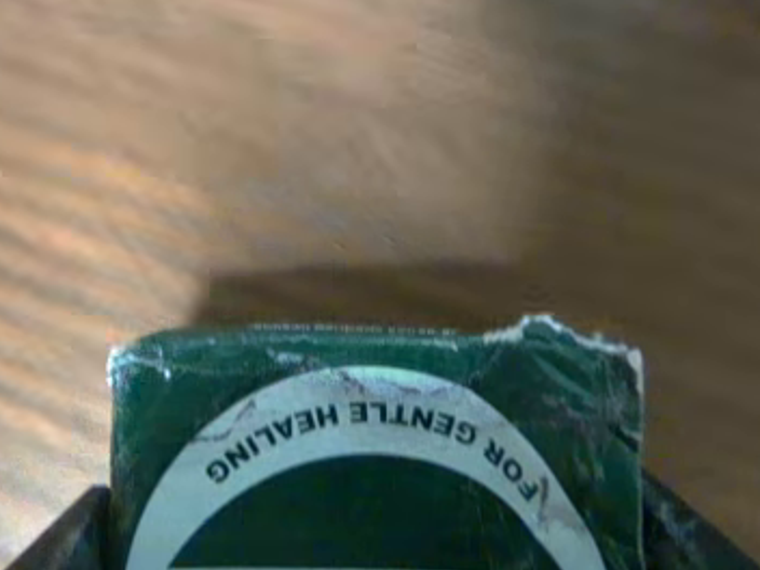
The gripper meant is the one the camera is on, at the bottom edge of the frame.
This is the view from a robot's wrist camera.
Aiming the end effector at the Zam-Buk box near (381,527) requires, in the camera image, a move up.
